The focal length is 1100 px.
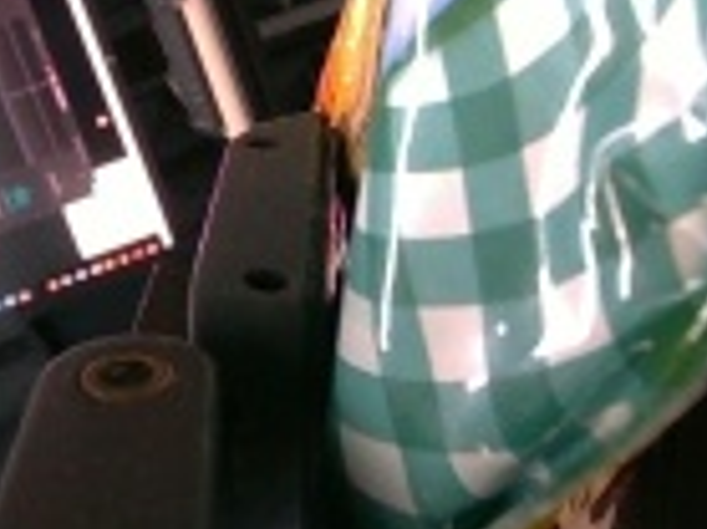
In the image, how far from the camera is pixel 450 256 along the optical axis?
7.2 centimetres

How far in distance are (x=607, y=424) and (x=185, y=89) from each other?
1.541m

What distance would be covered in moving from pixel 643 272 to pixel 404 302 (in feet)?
0.058

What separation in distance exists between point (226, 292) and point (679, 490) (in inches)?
1.56

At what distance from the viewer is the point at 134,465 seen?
69 millimetres

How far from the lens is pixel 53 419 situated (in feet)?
0.238

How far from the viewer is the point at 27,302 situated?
1614mm

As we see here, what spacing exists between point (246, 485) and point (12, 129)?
5.119 feet

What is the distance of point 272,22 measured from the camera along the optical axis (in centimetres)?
153.6

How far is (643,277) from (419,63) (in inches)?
0.80

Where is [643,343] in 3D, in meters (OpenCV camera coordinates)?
(0.017, 0.005, 0.066)

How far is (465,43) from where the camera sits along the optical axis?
0.226 feet

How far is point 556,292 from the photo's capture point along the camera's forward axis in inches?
2.67

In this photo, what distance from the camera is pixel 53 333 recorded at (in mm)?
1661

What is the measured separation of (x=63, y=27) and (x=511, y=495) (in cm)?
156.2

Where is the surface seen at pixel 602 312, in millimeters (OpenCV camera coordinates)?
(15, 3, 66)

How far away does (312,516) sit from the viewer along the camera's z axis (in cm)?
8.5

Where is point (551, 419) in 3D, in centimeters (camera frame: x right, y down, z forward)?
(1.3, 1.0, 7.1)
